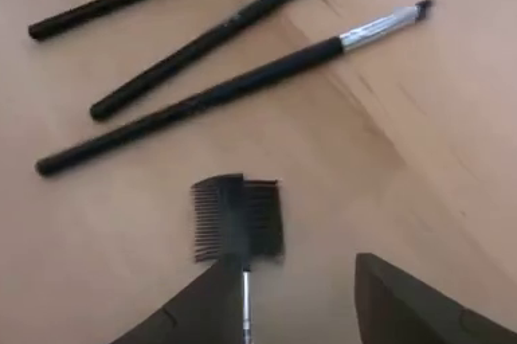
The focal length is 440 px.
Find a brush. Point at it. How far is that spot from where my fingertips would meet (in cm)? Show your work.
Where the fingertips would meet: pixel (303, 272), depth ≈ 10.9 cm
Brush: pixel (328, 49), depth ≈ 14.5 cm
Ahead = object depth − fingertip depth = 14.5 − 10.9 = 3.6 cm
Right of the fingertips ≈ 1.2 cm
Down from the fingertips ≈ -6.8 cm
Distance = √(ahead² + right² + down²) = √(3.6² + 1.2² + (-6.8)²) = 7.8 cm
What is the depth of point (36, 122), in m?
0.140
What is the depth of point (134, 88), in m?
0.141
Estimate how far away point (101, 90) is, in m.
0.144
